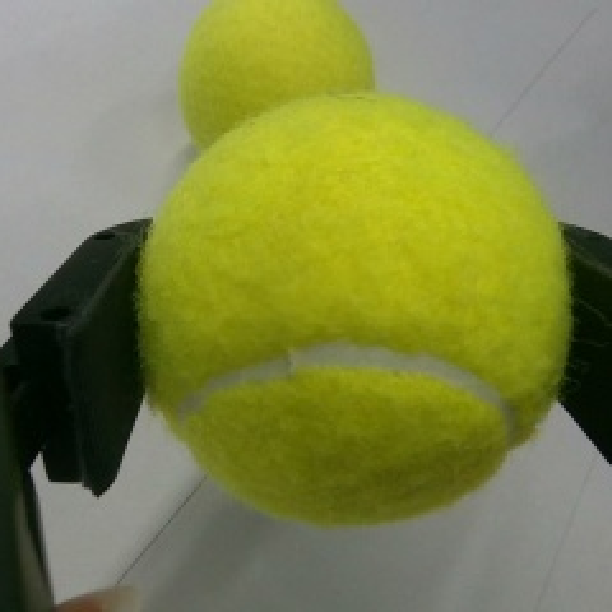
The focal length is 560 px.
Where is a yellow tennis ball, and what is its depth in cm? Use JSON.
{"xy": [353, 299], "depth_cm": 6.7}
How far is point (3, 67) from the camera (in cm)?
21.5
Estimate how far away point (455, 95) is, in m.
0.26
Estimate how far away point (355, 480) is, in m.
0.07
